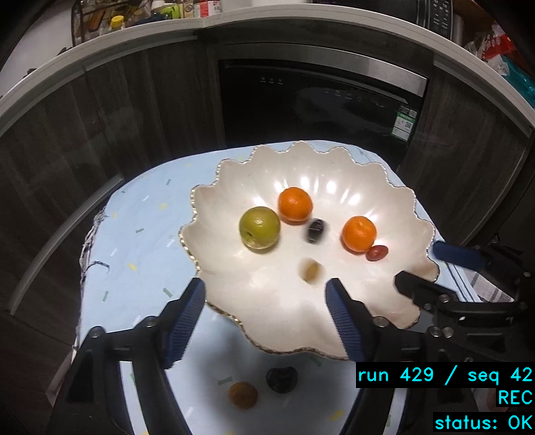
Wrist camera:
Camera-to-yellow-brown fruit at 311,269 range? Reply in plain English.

Measured from the camera, the yellow-brown fruit at 311,269 is 22.3 cm away.

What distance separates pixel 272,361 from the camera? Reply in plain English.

Along the camera's viewing axis, pixel 272,361 is 16.9 cm out.

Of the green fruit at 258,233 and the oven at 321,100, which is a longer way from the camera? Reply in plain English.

Comparing how far the green fruit at 258,233 and the oven at 321,100 are from the camera, the farther is the oven.

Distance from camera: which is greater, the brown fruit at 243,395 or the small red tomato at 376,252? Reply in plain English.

Of the brown fruit at 243,395 and the small red tomato at 376,252, the one farther from the camera is the small red tomato.

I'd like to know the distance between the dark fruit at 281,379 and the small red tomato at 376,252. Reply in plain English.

The vector from the dark fruit at 281,379 to the small red tomato at 376,252 has a length of 17.8 cm.

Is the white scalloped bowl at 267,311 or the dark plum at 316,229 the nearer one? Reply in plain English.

Between the dark plum at 316,229 and the white scalloped bowl at 267,311, the nearer to the camera turns out to be the white scalloped bowl.

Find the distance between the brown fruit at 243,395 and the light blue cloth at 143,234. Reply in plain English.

A straight line from the brown fruit at 243,395 to the light blue cloth at 143,234 would be 24.4 cm long.

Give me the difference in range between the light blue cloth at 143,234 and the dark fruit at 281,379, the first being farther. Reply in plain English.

The light blue cloth at 143,234 is farther from the camera than the dark fruit at 281,379 by 12.1 cm.

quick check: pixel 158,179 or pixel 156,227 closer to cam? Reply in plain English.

Of pixel 158,179 and pixel 156,227, the shallower in depth is pixel 156,227.

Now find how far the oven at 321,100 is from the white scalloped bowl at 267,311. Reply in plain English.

A string stretched from the white scalloped bowl at 267,311 to the oven at 321,100 would measure 49.6 cm.

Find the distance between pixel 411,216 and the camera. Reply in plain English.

Pixel 411,216 sits 21.3 cm from the camera.

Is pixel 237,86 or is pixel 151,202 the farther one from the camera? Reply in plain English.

Of pixel 237,86 and pixel 151,202, the more remote from the camera is pixel 237,86.

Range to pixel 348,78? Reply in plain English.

Measured from the camera, pixel 348,78 is 35.4 cm away.

